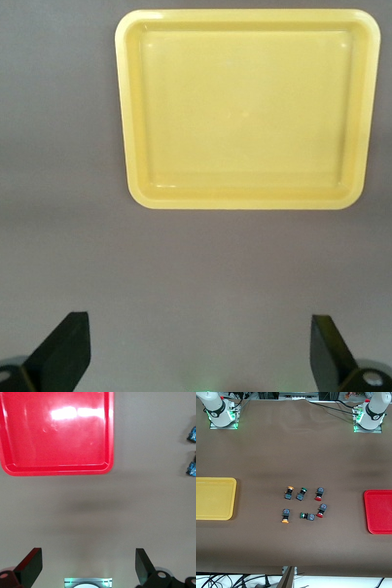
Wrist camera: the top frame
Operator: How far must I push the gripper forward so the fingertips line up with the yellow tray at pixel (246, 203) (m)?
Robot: 0.383
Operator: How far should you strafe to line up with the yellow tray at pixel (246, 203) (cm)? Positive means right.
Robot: 4.0
